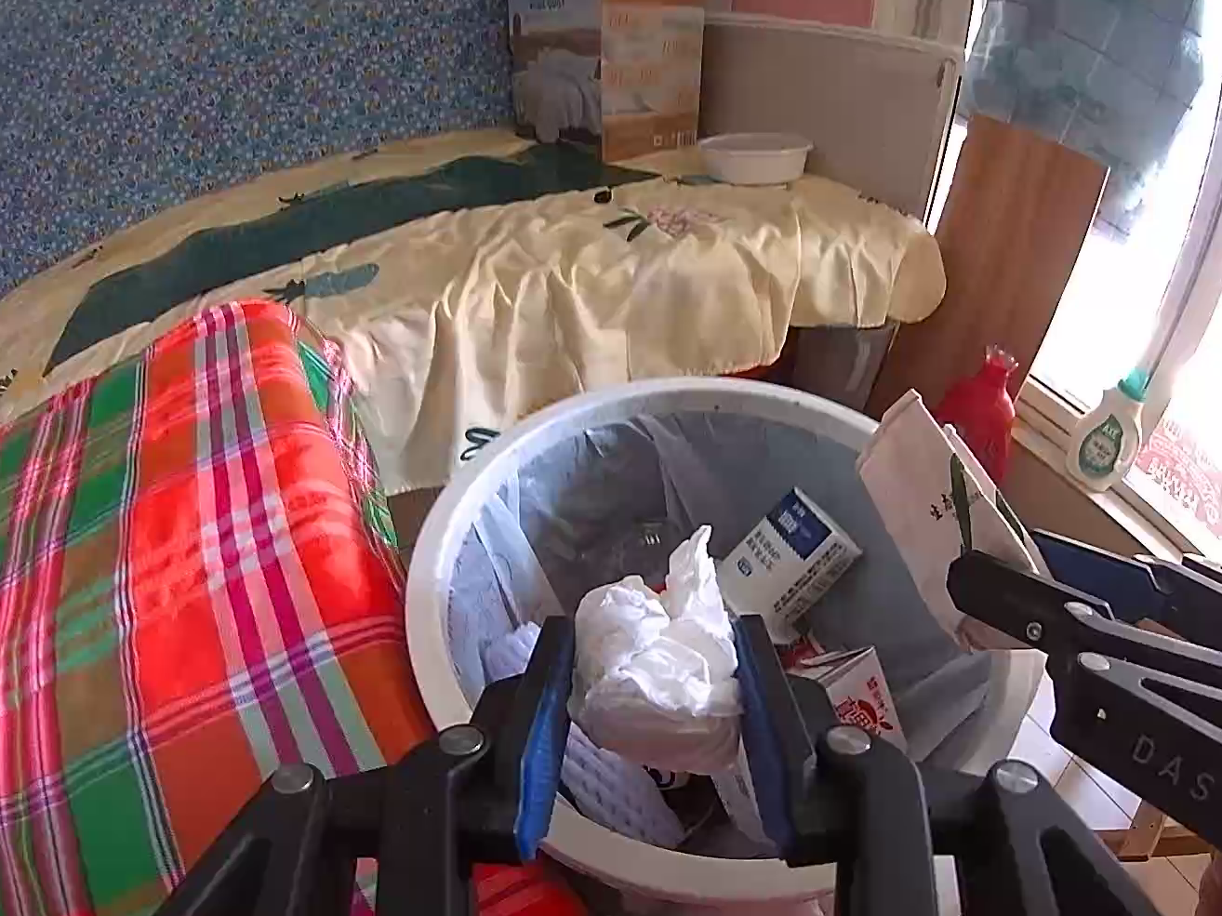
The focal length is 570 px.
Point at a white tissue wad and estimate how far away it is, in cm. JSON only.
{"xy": [654, 695], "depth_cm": 9.3}
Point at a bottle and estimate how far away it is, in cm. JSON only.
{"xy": [1109, 434], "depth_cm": 78.8}
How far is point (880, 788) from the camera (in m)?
0.06
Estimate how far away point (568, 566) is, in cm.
30.6
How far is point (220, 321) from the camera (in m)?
0.33
